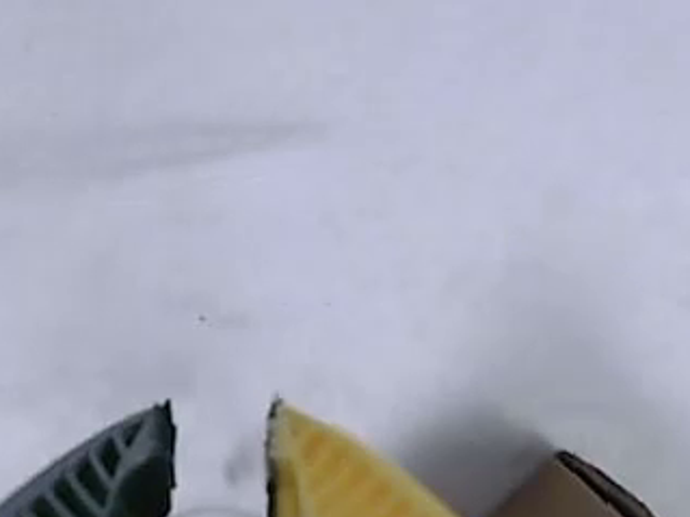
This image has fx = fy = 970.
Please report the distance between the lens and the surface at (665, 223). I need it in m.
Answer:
Maybe 0.264 m.
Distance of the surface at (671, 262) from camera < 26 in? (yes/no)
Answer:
yes
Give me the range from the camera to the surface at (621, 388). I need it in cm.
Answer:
I'd estimate 27.4 cm.
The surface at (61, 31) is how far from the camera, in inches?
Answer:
Maybe 7.9 in.
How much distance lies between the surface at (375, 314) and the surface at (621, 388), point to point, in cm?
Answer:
It's about 7.7 cm.
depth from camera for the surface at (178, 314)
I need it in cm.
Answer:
About 22.6 cm from the camera.
